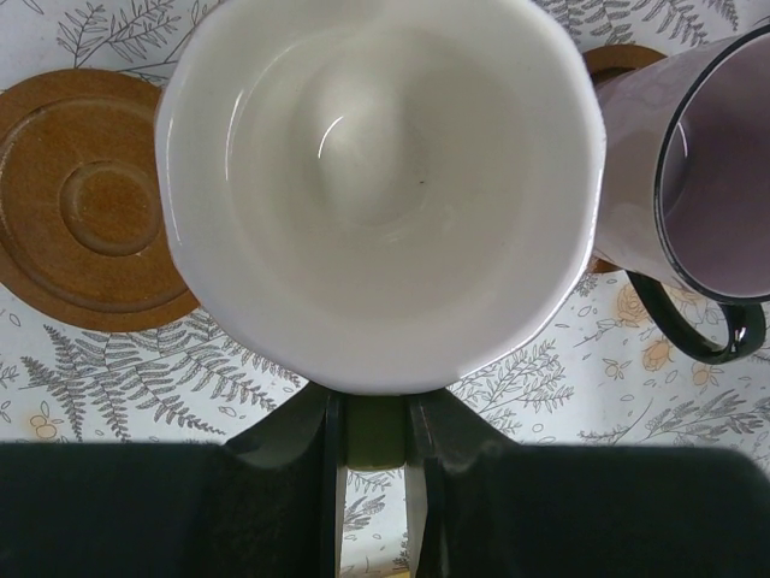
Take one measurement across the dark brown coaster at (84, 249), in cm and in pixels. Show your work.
True span ~ 10.6 cm
Opposite edges: (59, 71), (105, 330)
Apparent span = sqrt((105 - 59)**2 + (330 - 71)**2) = 263 px
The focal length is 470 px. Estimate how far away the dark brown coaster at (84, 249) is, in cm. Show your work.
Depth = focal length * true span / apparent span = 470 * 10.6 / 263 = 18.9 cm
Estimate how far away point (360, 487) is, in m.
0.266
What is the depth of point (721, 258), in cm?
18.3
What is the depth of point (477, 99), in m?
0.097
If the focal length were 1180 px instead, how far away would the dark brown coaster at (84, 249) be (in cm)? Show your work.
Depth = focal length * true span / apparent span = 1180 * 10.6 / 263 = 47.6 cm
